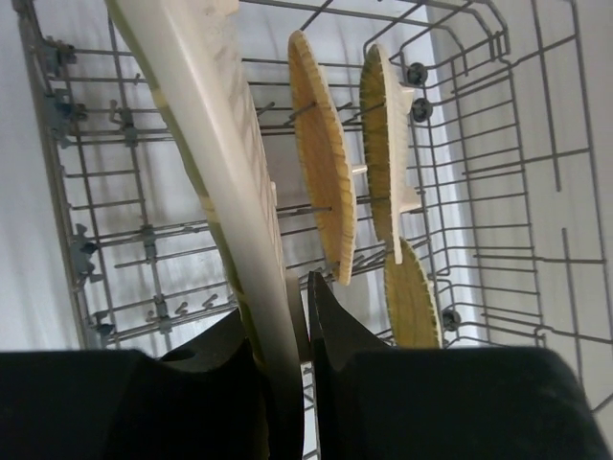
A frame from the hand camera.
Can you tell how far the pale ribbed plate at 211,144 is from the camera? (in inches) 2.5 inches
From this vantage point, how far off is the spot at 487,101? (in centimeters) 51.3 centimeters
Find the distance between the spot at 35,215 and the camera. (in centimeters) 34.5 centimeters
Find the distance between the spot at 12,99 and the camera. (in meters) 0.338 meters
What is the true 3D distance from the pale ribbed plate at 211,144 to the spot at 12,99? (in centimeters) 38.7 centimeters
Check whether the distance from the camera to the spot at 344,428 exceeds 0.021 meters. yes
